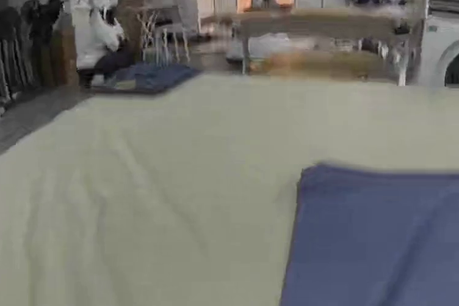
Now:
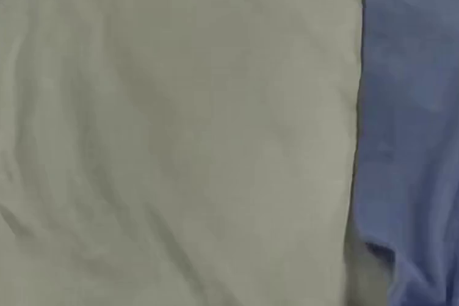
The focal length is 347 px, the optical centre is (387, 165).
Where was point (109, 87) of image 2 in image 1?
[99, 285]
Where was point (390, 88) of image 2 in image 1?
[305, 304]
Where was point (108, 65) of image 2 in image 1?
[98, 263]
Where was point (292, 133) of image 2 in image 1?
out of view
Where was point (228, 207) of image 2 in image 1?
out of view
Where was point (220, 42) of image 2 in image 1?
[181, 257]
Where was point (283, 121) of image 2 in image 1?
out of view
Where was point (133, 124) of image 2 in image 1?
out of view
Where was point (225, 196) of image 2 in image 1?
out of view
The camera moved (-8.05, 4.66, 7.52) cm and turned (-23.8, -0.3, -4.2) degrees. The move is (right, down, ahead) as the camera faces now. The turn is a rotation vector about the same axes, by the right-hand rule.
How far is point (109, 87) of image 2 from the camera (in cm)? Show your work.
Match in image 1: (99, 285)
Lens distortion: too large to triangulate
Depth by eye: about 21.4 cm
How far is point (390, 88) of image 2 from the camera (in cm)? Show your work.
Match in image 1: (305, 304)
Lens distortion: too large to triangulate
Depth by eye: about 24.7 cm
